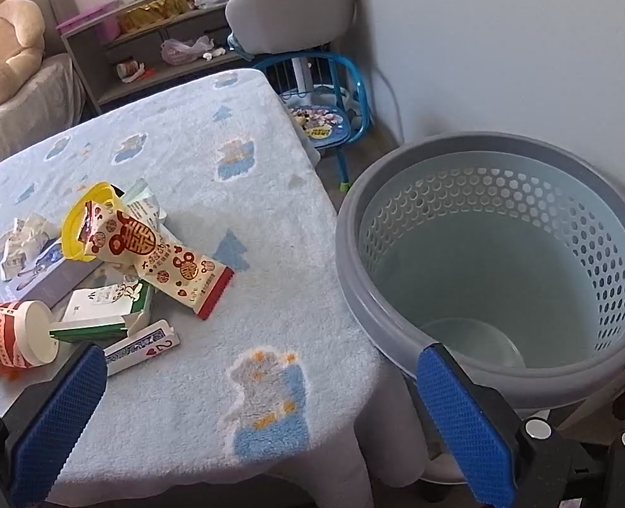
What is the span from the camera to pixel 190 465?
0.651 feet

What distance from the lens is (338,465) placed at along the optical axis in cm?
22.4

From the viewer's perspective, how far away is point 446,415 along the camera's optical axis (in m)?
0.095

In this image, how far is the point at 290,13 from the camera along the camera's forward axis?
87.1 cm

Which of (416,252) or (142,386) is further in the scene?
(416,252)

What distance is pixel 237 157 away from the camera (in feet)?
1.419

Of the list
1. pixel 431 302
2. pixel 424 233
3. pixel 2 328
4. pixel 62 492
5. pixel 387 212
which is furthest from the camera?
pixel 431 302

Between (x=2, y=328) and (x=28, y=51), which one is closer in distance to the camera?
(x=2, y=328)

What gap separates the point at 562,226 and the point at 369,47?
86.1cm

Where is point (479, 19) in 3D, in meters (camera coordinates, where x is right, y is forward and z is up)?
(0.251, 0.447, 0.326)

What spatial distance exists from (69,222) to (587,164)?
1.611ft

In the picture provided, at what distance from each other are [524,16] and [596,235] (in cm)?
26.7

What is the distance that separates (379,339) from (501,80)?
434 mm

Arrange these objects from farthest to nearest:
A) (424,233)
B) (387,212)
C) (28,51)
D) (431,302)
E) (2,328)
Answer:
(28,51) > (431,302) > (424,233) > (387,212) > (2,328)

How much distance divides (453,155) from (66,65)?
1.702 metres

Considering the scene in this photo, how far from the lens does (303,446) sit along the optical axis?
0.203 m

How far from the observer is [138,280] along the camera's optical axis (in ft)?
0.914

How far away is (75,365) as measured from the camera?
0.283 feet

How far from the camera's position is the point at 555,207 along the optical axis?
1.101 ft

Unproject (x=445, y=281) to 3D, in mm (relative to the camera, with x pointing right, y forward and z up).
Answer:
(161, 450, -33)

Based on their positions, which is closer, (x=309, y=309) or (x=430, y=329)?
(x=309, y=309)

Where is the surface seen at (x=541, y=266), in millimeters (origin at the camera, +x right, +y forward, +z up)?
(254, 375, -16)

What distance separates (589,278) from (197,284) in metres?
0.356
